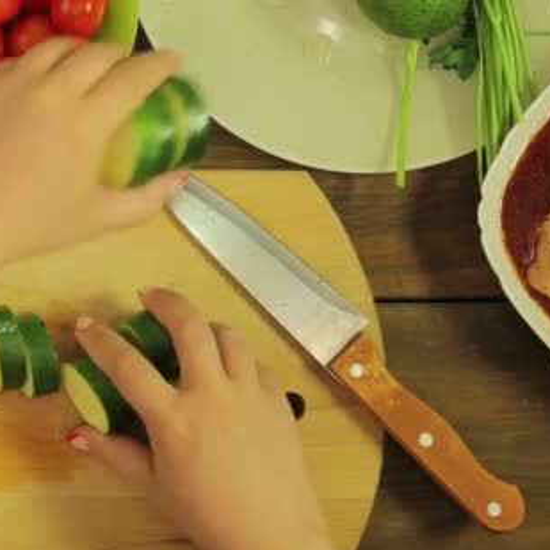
* **true width of the kitchen knife @ 344,349:** 32 millimetres
* **width across the knife wooden handle @ 429,438:** 26 millimetres
* **larger item between the kitchen knife @ 344,349 and the knife wooden handle @ 429,438:** the kitchen knife
